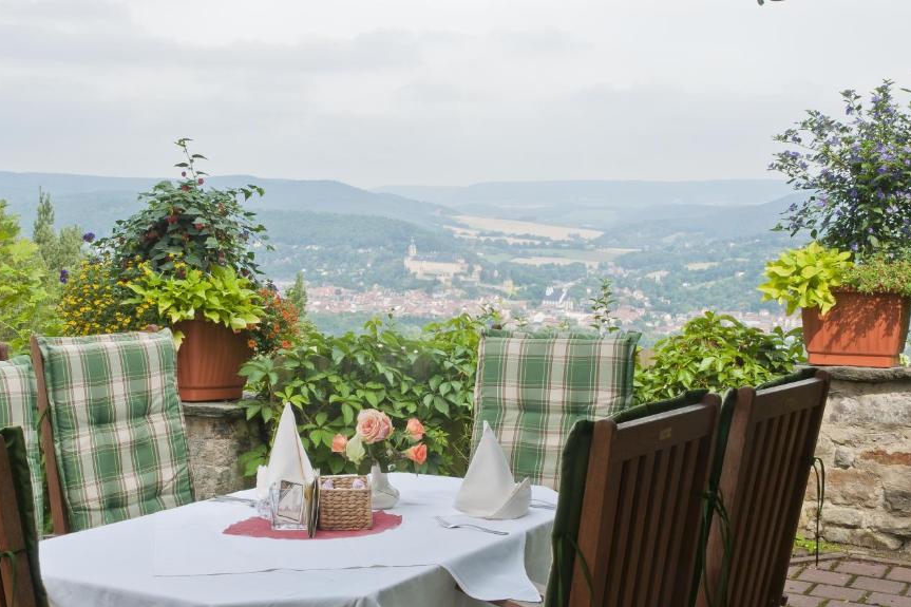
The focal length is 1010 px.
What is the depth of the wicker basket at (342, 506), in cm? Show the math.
Edge pixels: (346, 474), (345, 531)
True size: about 13.3 cm
Size in the image = sqrt((346 - 345)^2 + (531 - 474)^2) = 57 px
Depth = focal length * true size / size in the image = 1010 * 13.3 / 57 = 235.7 cm
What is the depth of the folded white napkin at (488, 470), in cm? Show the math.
Edge pixels: (488, 422), (488, 519)
True size: about 24.8 cm
Size in the image = 519 - 422 = 97 px
Depth = focal length * true size / size in the image = 1010 * 24.8 / 97 = 258.2 cm
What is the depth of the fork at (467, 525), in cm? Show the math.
Edge pixels: (436, 521), (508, 533)
True size: about 17.7 cm
Size in the image = sqrt((508 - 436)^2 + (533 - 521)^2) = 73 px
Depth = focal length * true size / size in the image = 1010 * 17.7 / 73 = 244.9 cm
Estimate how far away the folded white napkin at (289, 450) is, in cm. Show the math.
Edge pixels: (289, 402), (259, 499)
True size: about 25.8 cm
Size in the image = sqrt((289 - 259)^2 + (499 - 402)^2) = 102 px
Depth = focal length * true size / size in the image = 1010 * 25.8 / 102 = 255.5 cm
